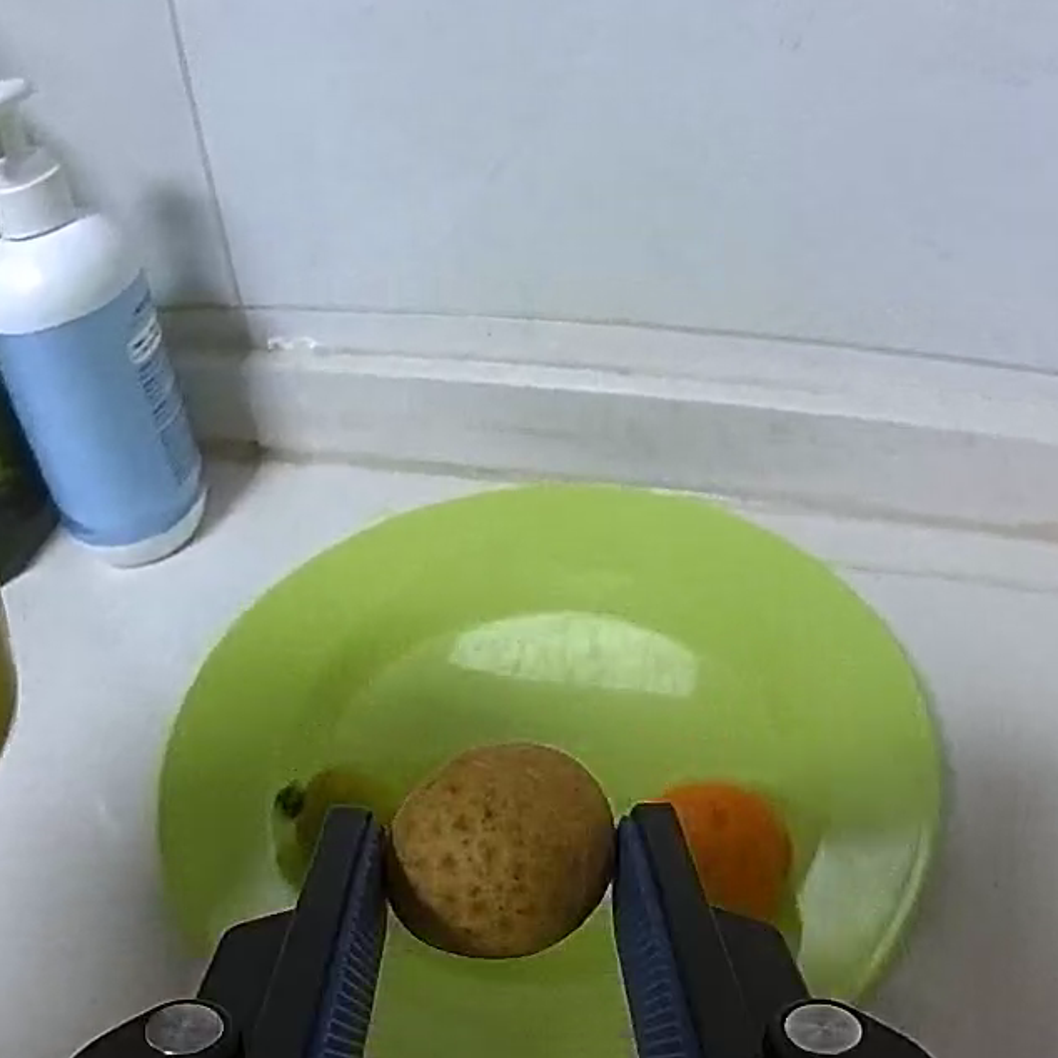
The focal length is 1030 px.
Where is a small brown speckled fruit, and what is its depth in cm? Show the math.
Pixel: (506, 836)
Endpoints: (392, 851), (611, 851)
Size in the image = 611 − 392 = 219 px
Real size ≈ 2.5 cm
Distance = focal length × real size / size in the image = 1030 × 2.5 / 219 = 11.8 cm
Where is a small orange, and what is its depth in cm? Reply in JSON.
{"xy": [738, 843], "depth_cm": 23.2}
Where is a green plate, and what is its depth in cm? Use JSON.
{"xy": [665, 641], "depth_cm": 32.5}
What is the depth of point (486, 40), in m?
0.302
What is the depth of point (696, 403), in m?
0.360
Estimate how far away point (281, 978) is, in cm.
8.6
